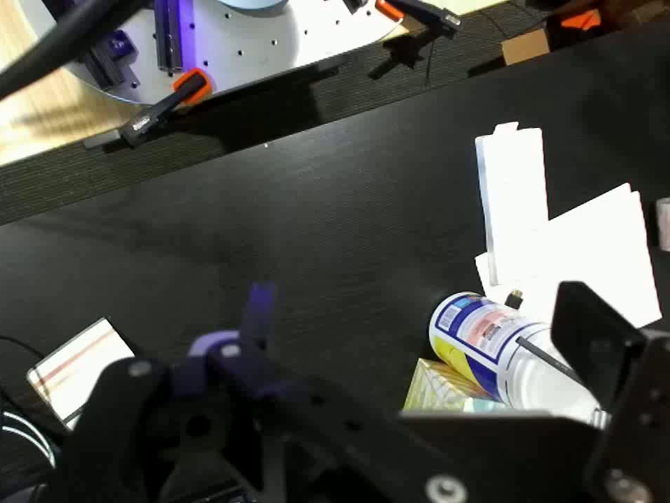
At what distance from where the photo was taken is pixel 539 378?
20.76 inches

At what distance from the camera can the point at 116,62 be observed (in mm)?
547

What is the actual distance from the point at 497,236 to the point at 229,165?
38.4cm

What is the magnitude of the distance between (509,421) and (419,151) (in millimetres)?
627

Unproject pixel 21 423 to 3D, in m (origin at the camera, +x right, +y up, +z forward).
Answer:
(-0.365, -0.199, 0.586)

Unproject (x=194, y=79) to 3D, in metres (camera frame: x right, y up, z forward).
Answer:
(-0.155, 0.189, 0.561)

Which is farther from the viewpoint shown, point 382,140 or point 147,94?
point 382,140

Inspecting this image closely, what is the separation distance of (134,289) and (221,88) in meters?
0.26

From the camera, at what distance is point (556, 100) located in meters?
0.75

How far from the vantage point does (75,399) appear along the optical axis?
590 millimetres

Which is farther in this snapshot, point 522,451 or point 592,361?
point 592,361

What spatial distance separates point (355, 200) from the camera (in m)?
0.68

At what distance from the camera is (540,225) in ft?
2.46

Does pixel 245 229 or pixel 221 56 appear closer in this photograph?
pixel 221 56

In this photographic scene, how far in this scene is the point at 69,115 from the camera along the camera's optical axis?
0.56 metres

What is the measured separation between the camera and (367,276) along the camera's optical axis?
691 mm

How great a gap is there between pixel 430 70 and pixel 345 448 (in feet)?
5.27
